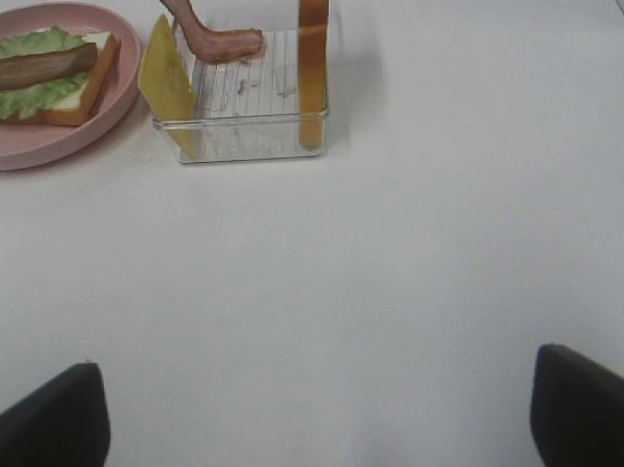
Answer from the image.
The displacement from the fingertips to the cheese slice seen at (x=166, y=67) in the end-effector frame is 10 centimetres to the left, 5 centimetres up and 35 centimetres forward.
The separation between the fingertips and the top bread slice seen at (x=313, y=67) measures 31 centimetres.
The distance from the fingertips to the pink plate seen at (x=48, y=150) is 39 centimetres.
